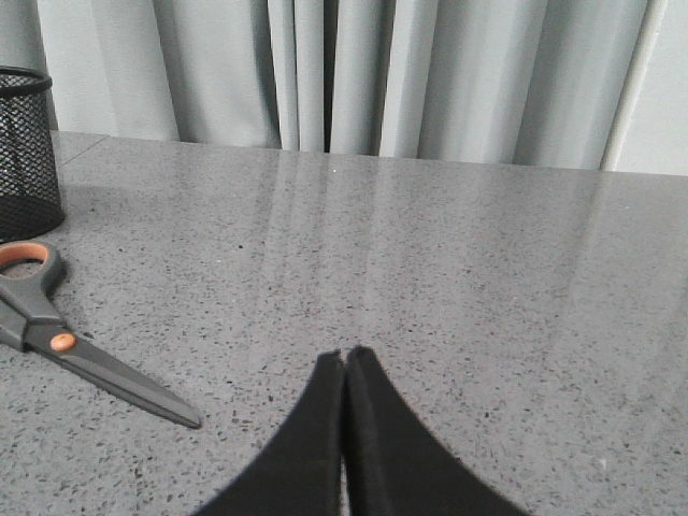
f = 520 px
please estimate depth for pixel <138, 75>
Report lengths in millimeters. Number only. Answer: 568
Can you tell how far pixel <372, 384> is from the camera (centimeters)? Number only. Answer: 9.5
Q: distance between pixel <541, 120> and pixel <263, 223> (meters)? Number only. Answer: 0.387
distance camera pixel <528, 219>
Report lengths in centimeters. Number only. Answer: 44.8
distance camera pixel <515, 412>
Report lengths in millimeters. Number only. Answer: 234
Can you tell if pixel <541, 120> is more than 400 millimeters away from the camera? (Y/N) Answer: Y
